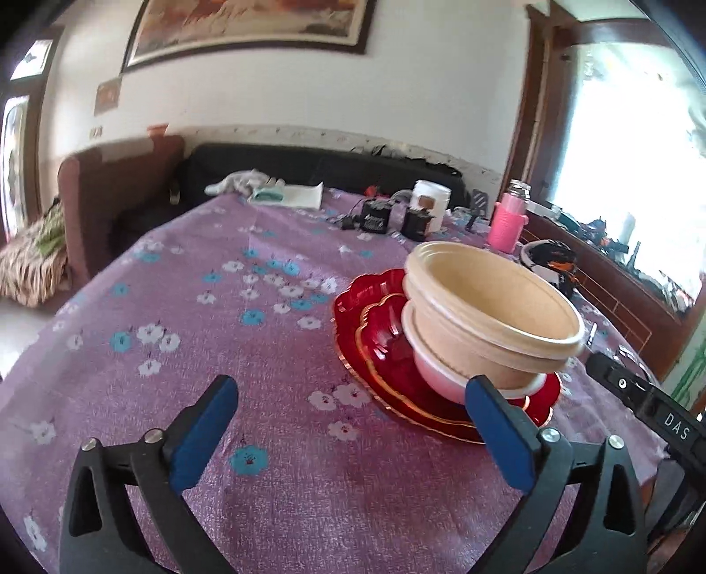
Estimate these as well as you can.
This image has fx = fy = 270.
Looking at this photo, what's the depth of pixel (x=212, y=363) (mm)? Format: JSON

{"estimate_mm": 188}

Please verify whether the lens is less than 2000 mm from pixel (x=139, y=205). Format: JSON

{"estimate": true}

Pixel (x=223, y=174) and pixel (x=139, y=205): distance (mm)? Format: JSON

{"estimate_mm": 543}

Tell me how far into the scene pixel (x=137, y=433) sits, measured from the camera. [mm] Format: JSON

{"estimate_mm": 117}

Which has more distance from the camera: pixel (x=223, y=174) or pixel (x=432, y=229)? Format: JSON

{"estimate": "pixel (x=223, y=174)"}

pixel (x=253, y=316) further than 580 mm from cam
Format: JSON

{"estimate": false}

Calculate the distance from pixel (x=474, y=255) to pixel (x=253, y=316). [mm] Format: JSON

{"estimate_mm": 211}

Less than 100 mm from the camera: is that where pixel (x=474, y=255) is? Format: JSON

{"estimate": false}

